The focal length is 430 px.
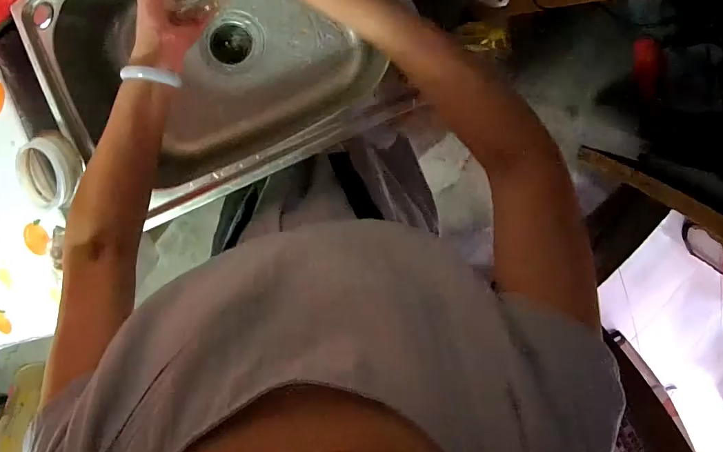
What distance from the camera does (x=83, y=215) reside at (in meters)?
0.314

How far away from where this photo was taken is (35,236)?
51.9 centimetres

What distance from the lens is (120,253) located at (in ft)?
1.087

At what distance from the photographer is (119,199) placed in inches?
12.91

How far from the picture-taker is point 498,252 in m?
0.283

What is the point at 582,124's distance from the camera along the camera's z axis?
1.350 meters

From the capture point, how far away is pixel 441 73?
312mm

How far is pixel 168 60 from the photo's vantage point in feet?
1.165
